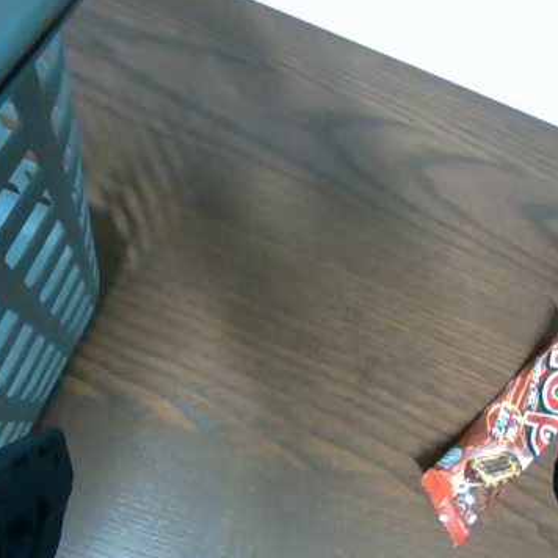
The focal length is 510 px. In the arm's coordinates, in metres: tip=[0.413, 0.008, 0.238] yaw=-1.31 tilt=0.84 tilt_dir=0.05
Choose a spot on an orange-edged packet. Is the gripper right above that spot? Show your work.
Orange-edged packet: pixel (513, 431)
Where the gripper would land: (220, 464)
Gap right in the picture: about 0.194 m
Gap up in the picture: about 0.023 m
Picture right, in the arm's axes = (cos(yaw), sin(yaw)) = (cos(-1.31), sin(-1.31)) = (0.258, -0.966)
Picture up, in the arm's axes = (-sin(yaw), cos(yaw)) = (0.966, 0.258)
Move = gap right * picture right + gap up * picture up = 0.194 * (0.258, -0.966) + 0.023 * (0.966, 0.258) = (0.072, -0.181) m
New position = tip + move = (0.413, 0.008) + (0.072, -0.181) = (0.485, -0.173) m
Distance to move = sqrt(0.072^2 + (-0.181)^2) = 0.195 m
Lined up (within 0.02 m)? 0.195 >= 0.02, so no
